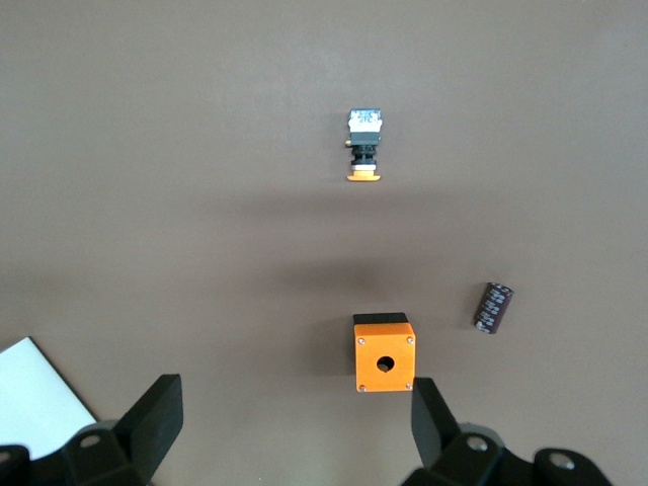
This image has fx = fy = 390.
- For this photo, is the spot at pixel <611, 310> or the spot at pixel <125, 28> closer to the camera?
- the spot at pixel <125, 28>
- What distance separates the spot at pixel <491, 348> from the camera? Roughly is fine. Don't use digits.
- fifty-four centimetres
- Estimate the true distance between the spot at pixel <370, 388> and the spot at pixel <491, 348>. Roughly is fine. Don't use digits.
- nineteen centimetres
